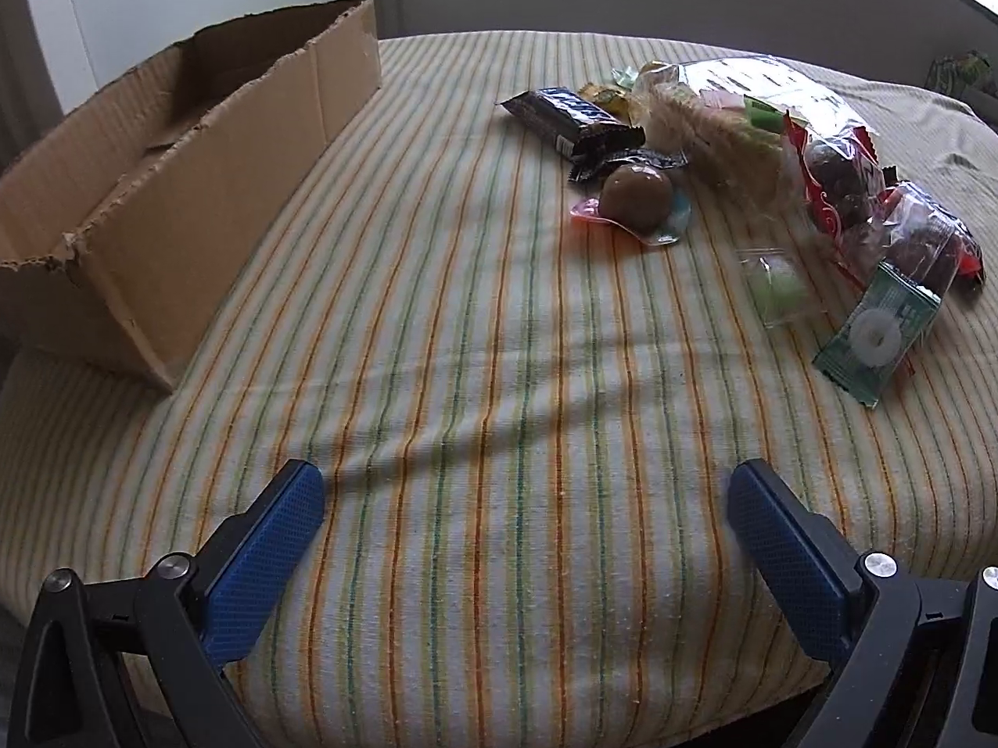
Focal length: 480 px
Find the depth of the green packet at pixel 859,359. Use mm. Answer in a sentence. Seen from the camera, the green packet at pixel 859,359 lies at a depth of 122 mm.
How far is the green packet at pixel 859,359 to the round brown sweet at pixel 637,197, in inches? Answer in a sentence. The vector from the green packet at pixel 859,359 to the round brown sweet at pixel 637,197 has a length of 4 in.
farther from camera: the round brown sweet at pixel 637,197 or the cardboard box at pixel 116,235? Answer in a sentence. Comparing the round brown sweet at pixel 637,197 with the cardboard box at pixel 116,235, the object at greater depth is the round brown sweet.
